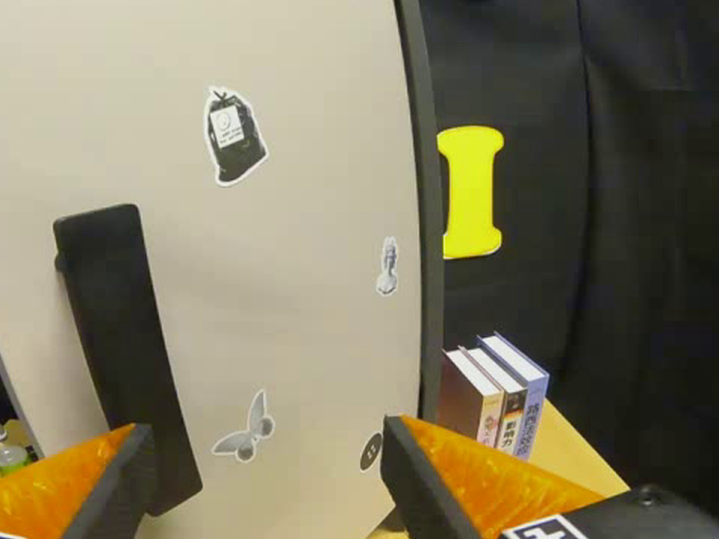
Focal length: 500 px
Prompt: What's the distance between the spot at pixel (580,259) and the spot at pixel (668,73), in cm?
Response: 50.2cm

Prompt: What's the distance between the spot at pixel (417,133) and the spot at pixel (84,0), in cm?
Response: 27.2cm

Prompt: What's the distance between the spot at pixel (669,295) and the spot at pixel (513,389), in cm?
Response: 56.6cm

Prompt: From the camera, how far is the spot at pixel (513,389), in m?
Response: 0.554m

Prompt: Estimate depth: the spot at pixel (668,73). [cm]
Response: 76.4cm

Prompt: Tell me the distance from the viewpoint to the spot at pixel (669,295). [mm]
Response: 876mm

